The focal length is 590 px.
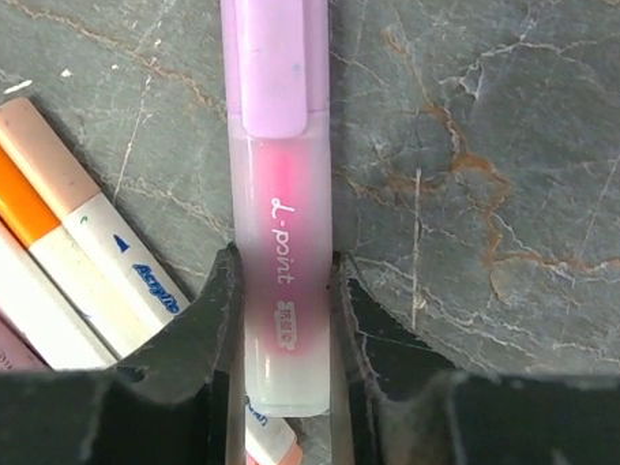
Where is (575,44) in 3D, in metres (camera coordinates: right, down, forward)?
(0.062, -0.044, 0.136)

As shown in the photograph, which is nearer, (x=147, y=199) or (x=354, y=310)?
(x=354, y=310)

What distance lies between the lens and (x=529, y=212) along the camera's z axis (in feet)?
0.49

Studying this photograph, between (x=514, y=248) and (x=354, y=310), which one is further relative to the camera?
(x=514, y=248)

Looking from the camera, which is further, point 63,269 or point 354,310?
point 63,269

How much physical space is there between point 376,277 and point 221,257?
0.140ft

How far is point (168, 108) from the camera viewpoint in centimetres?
14.4

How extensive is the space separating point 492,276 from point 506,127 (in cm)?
3.9

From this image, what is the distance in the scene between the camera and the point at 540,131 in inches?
5.61

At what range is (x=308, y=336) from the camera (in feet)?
0.48

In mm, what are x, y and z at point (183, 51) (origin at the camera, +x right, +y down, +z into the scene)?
(-31, -44, 140)

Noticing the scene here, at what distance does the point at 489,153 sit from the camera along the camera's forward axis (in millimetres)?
145

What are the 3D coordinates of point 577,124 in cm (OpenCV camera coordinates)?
(6.4, -2.6, 14.2)

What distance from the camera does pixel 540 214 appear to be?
0.489 ft

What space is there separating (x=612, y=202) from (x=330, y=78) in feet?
0.25

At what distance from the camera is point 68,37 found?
0.14 metres

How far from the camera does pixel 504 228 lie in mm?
151

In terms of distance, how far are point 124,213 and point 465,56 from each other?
9.4cm

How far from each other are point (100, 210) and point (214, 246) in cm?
3.0

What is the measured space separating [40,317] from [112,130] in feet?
0.16

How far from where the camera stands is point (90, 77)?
0.14 meters
